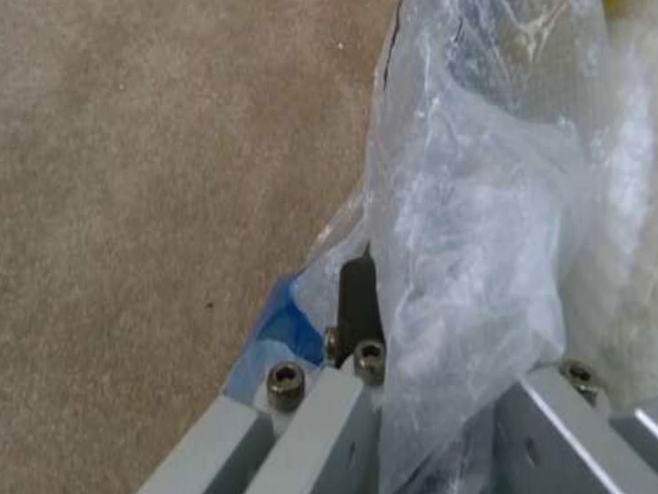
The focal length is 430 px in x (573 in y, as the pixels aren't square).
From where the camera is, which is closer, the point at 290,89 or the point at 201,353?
the point at 201,353

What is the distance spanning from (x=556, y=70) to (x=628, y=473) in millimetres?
82

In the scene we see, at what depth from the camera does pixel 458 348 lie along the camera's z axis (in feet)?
0.30

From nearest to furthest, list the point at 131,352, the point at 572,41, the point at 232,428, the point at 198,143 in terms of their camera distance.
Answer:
1. the point at 232,428
2. the point at 572,41
3. the point at 131,352
4. the point at 198,143

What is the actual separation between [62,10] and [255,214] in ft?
0.97

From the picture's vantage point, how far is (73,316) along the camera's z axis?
38.2 cm

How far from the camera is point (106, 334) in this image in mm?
380

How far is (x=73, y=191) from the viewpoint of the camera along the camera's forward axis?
1.400 feet

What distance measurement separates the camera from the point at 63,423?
0.35 metres

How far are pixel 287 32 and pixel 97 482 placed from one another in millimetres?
421

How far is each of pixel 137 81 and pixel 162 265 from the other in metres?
0.18

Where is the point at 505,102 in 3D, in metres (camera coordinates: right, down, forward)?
(0.048, -0.030, 0.113)

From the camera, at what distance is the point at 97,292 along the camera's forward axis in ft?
1.29

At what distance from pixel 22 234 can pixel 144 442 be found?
18.9 cm

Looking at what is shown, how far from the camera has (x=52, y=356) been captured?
367 millimetres

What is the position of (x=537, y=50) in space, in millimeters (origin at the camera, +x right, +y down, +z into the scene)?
(58, -41, 114)

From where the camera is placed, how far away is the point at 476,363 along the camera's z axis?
3.54 inches

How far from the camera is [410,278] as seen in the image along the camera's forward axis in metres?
0.10

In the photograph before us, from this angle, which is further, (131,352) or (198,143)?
(198,143)

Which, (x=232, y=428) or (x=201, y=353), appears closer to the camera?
(x=232, y=428)

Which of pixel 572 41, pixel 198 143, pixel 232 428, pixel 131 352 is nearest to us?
pixel 232 428

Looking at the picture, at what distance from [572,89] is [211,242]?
0.36 metres

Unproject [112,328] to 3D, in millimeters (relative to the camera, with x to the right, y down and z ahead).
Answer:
(-187, 53, 383)
